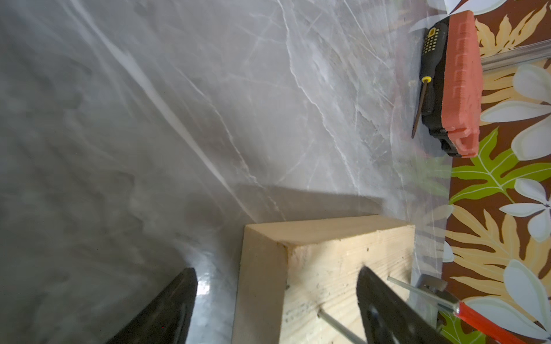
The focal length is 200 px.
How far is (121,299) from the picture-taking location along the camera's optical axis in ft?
0.277

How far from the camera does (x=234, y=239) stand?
11.8 cm

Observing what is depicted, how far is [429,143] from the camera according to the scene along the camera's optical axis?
1.317 ft

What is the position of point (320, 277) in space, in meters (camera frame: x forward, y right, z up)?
(0.109, 0.025, -0.054)

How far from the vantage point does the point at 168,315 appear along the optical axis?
0.236 ft

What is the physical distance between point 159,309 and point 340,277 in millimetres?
98

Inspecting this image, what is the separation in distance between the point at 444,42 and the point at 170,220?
0.472m

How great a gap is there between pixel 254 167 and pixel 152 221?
0.199 feet

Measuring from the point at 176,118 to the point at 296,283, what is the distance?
9.5 centimetres

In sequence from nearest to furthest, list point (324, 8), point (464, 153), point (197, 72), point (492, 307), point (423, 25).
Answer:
point (197, 72)
point (324, 8)
point (423, 25)
point (464, 153)
point (492, 307)

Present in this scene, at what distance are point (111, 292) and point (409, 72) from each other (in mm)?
408

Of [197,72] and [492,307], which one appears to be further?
[492,307]

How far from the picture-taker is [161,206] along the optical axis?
92 millimetres

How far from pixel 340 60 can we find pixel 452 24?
32.5cm

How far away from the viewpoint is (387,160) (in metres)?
0.263

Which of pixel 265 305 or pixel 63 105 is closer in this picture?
pixel 63 105

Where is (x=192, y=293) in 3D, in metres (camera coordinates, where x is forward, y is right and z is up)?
(0.092, -0.039, -0.053)

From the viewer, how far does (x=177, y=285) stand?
0.081 metres

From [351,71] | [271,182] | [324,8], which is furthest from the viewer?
[351,71]

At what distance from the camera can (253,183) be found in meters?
0.125

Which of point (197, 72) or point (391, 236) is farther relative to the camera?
point (391, 236)

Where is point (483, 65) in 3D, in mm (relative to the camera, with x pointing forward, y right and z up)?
(599, 643, 309)

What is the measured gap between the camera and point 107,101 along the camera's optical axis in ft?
0.256
